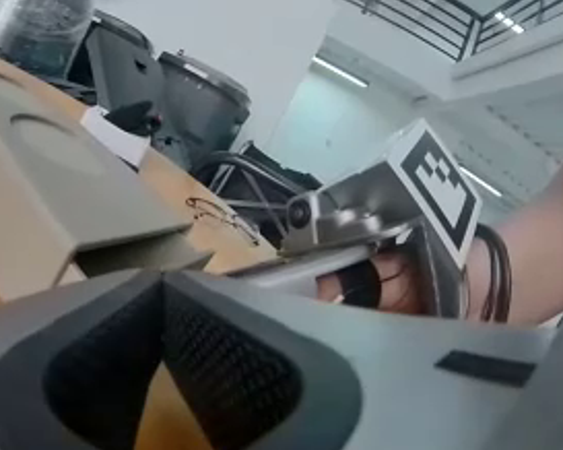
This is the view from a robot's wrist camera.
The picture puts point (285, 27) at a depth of 7.2 feet.
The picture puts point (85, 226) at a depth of 0.4 feet.
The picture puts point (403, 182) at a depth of 0.5 feet.
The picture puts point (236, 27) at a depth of 7.0 feet.
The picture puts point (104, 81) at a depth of 2.3 feet.
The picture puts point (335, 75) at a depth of 15.8 feet.
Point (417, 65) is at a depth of 12.1 feet.
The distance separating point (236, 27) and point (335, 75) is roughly 10.0 feet.
